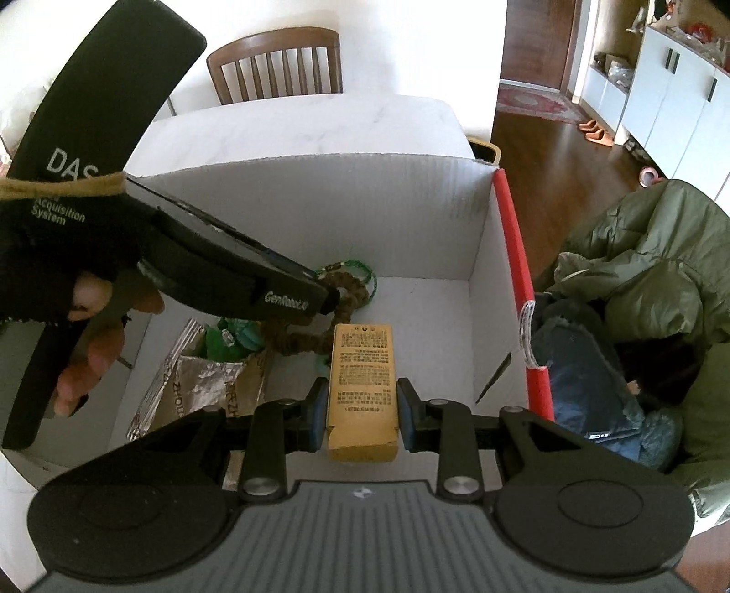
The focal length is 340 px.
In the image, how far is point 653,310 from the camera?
36.5 centimetres

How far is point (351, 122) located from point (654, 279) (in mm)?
499

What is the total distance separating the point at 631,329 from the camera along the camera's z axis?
1.367 ft

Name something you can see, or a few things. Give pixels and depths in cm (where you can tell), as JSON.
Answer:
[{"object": "yellow carton", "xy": [363, 365], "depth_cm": 14.4}, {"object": "green jacket", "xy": [662, 274]}, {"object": "white table", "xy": [297, 123], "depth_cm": 42.5}, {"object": "bead string", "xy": [315, 342]}, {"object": "green cord", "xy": [370, 274]}, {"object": "wooden chair", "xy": [278, 64], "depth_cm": 91.0}]

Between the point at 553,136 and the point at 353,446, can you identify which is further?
the point at 553,136

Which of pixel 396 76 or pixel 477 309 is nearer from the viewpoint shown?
pixel 477 309

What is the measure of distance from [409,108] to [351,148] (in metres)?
0.137

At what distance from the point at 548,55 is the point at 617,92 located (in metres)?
0.731

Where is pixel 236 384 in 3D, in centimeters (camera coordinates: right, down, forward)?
(-7.4, 4.7, 18.8)

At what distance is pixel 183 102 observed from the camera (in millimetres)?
1082

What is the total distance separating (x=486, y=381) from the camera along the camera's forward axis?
7.10 inches

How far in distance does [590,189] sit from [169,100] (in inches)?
81.31

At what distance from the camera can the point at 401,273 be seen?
0.258 meters

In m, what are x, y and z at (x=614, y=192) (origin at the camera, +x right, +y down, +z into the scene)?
(1.401, -0.618, 1.437)

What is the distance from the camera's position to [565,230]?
130.0 centimetres

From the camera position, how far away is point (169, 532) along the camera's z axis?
0.126 ft

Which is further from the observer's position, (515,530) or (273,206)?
(273,206)

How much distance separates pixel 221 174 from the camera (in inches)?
7.77
